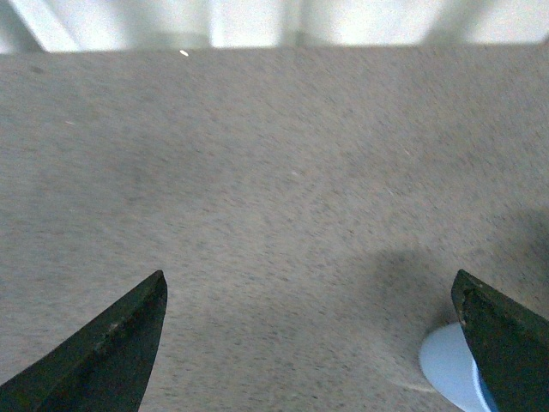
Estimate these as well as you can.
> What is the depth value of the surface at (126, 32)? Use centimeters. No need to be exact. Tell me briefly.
From the lens, the surface at (126, 32) is about 41cm away.
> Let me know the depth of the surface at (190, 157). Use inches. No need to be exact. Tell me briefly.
The distance between the lens and the surface at (190, 157) is 15in.
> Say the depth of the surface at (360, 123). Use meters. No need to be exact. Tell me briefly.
The surface at (360, 123) lies at roughly 0.42m from the camera.
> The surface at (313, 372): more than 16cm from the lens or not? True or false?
True.
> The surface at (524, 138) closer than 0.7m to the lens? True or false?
True.
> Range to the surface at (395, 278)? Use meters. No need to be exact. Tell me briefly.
In this image, the depth of the surface at (395, 278) is roughly 0.35m.
